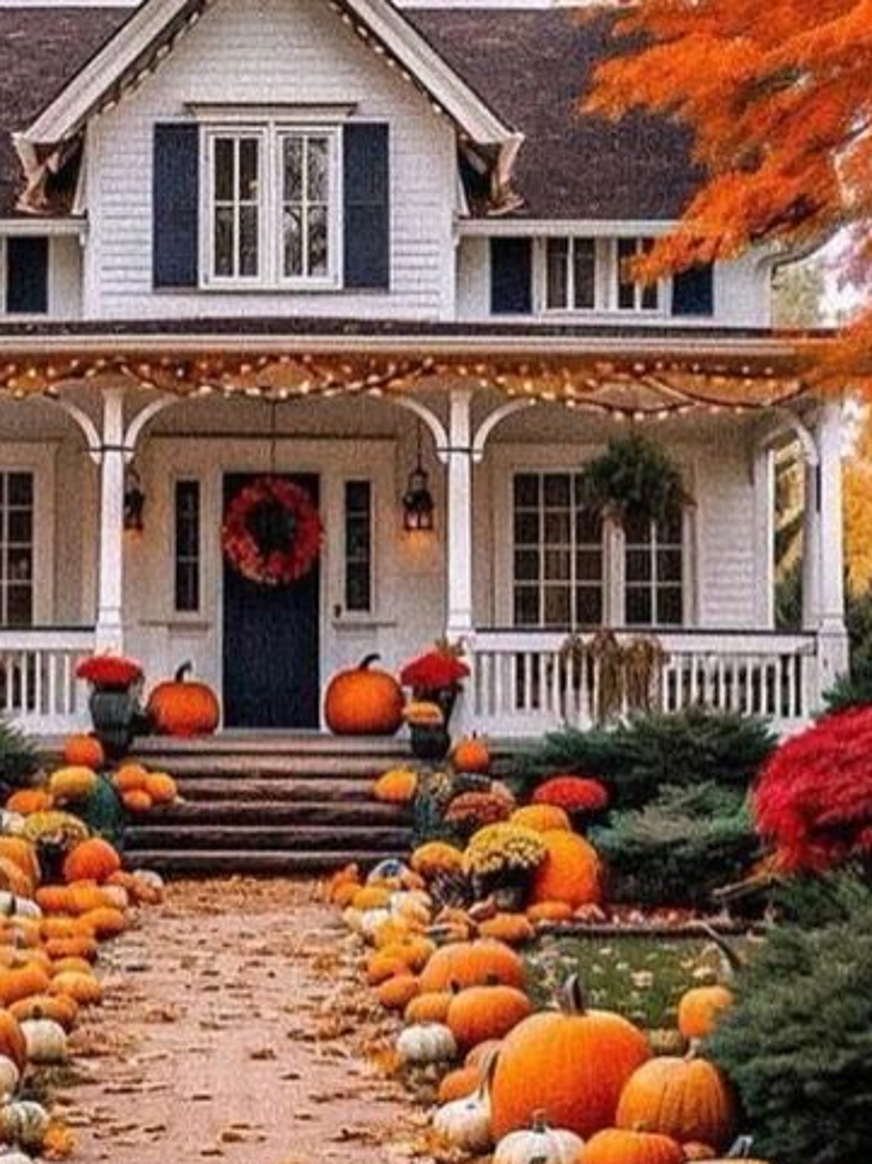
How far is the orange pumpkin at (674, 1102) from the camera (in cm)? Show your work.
Edge pixels: (615, 1110), (734, 1110)
Physical size: about 35.5 cm
Size in pixels = 734 - 615 = 119 px
Focal length: about 2370 px
Depth = focal length * physical size / size in pixels = 2370 * 35.5 / 119 = 707.0 cm
